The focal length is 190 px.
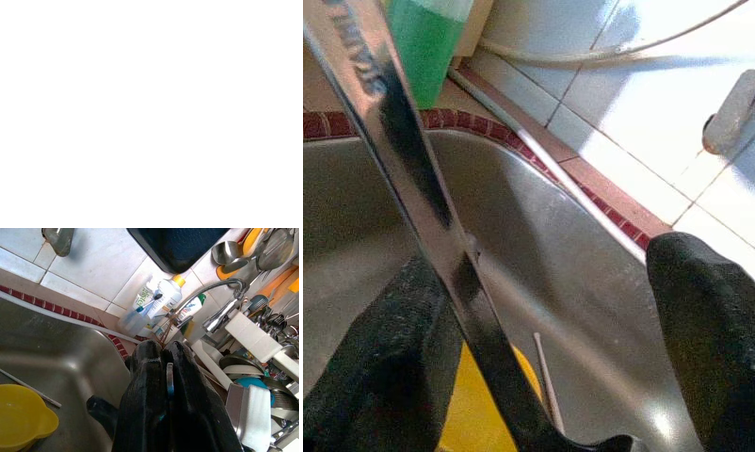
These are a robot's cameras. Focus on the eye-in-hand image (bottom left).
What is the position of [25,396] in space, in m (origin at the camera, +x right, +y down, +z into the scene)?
(-0.215, 0.095, 0.319)

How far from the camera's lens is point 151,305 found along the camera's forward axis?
1.615 ft

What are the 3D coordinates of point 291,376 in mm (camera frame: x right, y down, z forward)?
(551, 142, 730)

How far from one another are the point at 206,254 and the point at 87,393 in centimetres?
56.4

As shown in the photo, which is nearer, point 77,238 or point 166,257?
point 77,238

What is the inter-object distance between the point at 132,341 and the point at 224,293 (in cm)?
55.7

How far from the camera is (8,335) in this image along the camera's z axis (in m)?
0.350

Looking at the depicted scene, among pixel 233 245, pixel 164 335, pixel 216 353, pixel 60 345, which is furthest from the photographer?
pixel 216 353

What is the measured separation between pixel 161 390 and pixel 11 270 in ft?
1.405

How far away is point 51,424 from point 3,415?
69 millimetres

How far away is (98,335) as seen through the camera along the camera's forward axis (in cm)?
45.5

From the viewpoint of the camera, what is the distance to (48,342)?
413 mm

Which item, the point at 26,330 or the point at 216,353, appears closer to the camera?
the point at 26,330

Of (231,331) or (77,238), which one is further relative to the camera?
(231,331)

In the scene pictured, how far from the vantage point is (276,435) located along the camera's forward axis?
70.9cm

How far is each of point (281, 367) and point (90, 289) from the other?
0.768 m

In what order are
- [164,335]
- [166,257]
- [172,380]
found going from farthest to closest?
[164,335] > [166,257] > [172,380]

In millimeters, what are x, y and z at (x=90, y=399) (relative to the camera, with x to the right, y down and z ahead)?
(-41, 40, 127)

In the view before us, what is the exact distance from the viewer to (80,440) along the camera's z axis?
0.380 m

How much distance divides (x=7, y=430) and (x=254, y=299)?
0.859m

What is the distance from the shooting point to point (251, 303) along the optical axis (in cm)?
76.2

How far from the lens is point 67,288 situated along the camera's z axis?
1.455 ft

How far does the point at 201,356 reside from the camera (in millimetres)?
829
